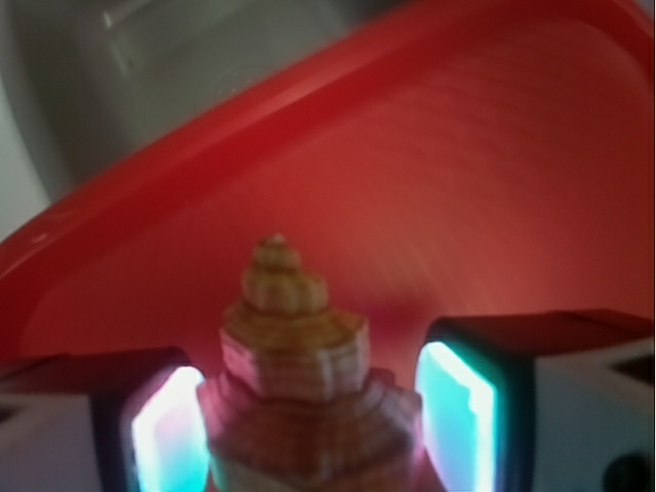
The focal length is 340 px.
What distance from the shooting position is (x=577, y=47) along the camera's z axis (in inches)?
4.05

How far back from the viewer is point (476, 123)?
0.103 metres

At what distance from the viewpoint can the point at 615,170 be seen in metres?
0.101

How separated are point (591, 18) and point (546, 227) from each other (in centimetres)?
7.9

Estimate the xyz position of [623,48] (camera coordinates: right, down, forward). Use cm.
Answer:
(11.1, -7.2, 10.3)

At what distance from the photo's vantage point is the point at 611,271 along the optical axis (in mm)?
99

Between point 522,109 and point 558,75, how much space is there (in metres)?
0.019

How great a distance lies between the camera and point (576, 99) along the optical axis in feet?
0.335

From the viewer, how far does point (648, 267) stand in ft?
0.325

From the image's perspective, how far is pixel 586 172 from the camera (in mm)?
101

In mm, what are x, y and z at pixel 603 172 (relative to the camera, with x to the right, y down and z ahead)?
(94, -25, 101)

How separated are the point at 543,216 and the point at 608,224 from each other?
0.076 feet

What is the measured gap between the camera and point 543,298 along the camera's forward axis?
0.099 meters

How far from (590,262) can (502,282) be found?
1.19 inches

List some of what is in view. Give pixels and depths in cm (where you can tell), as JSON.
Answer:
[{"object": "shell", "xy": [298, 349]}, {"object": "red tray", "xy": [491, 186], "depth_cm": 10.2}]
